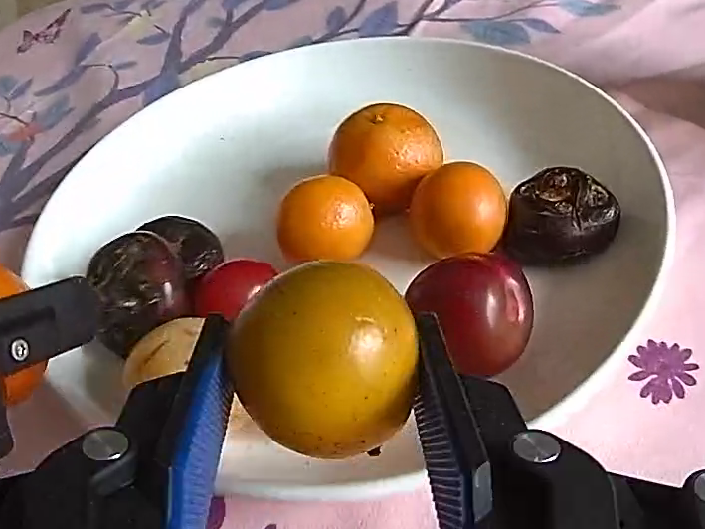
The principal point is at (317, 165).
### With axes x forward, y right, z down, give the vector in m that goes from the camera to the dark chestnut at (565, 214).
(0.204, 0.085, 0.013)

